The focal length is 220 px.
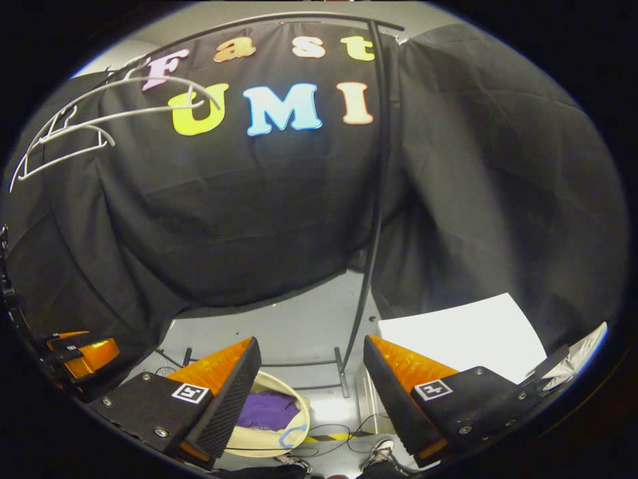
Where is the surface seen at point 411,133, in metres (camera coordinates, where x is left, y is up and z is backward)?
(-0.441, 0.572, -0.826)

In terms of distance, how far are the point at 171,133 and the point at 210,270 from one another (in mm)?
897

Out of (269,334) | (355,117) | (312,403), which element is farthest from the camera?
(269,334)

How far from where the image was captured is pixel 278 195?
1.03 m

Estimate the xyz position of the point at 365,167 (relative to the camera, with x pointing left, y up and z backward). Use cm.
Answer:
(-25.1, 43.4, -105.1)

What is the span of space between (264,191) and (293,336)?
91.3cm

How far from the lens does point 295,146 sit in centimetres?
92.2

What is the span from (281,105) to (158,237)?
98.4 centimetres

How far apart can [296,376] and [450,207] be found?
3.663ft

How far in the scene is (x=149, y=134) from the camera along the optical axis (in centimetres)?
66.1

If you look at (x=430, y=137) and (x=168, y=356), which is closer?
(x=430, y=137)

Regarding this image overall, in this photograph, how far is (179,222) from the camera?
3.030ft

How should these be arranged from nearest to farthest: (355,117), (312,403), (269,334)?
(312,403), (355,117), (269,334)

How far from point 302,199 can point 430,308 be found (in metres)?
0.93

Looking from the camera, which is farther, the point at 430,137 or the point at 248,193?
the point at 248,193

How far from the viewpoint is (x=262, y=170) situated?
0.95 meters

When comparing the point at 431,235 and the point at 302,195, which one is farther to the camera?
the point at 302,195

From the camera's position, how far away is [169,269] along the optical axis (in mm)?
1005

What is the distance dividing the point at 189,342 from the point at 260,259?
83.4 cm

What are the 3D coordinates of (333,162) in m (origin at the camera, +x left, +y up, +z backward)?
(-0.078, 0.439, -1.006)

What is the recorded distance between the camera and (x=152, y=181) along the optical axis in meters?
0.78

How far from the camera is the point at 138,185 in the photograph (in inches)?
29.55

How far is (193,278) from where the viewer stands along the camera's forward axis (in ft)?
3.63
